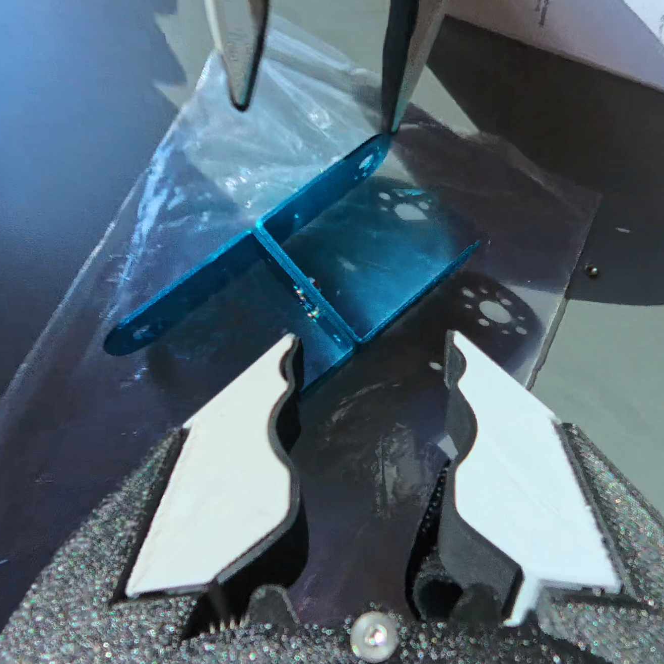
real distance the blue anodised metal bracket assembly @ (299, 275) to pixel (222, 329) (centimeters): 4.2
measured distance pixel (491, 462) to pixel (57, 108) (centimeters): 20.6
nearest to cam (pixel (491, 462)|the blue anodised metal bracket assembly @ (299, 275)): pixel (491, 462)
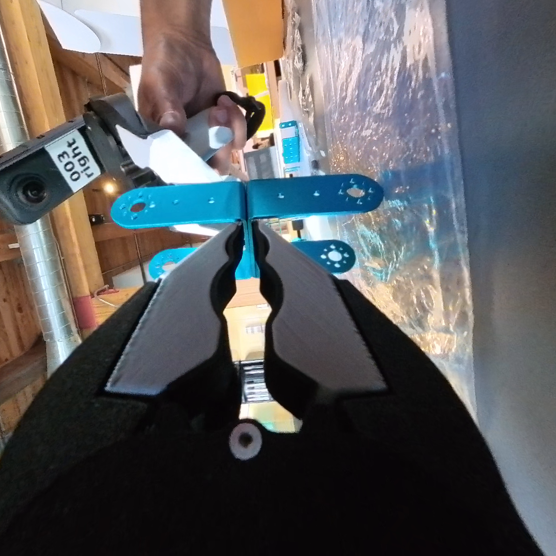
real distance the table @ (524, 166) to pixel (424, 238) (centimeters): 4.8
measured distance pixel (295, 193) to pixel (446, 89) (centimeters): 7.0
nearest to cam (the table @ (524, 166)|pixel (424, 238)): table @ (524, 166)
